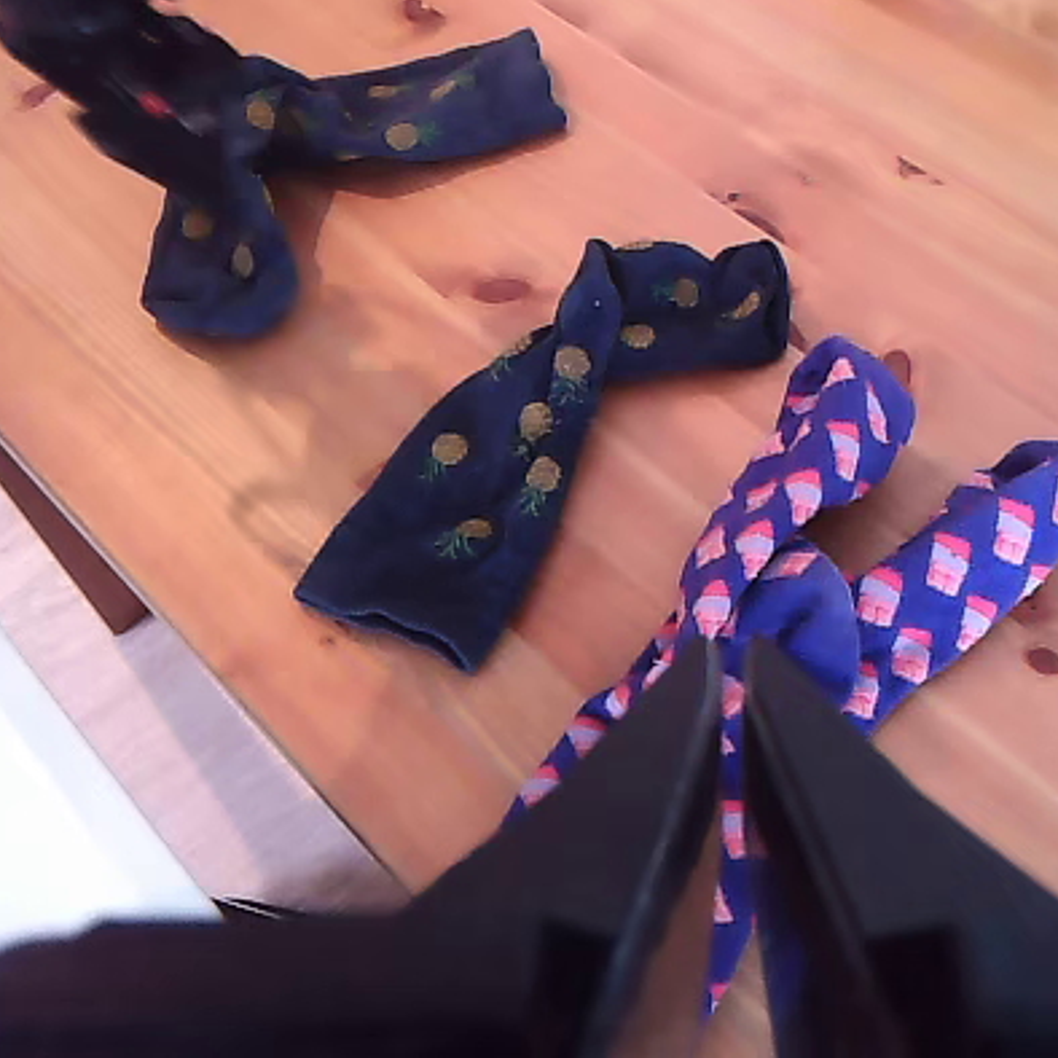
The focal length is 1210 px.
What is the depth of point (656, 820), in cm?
9.0
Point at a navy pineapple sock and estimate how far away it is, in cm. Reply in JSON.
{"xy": [433, 559], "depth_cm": 46.7}
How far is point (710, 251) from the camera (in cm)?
59.3
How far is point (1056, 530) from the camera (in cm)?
45.9
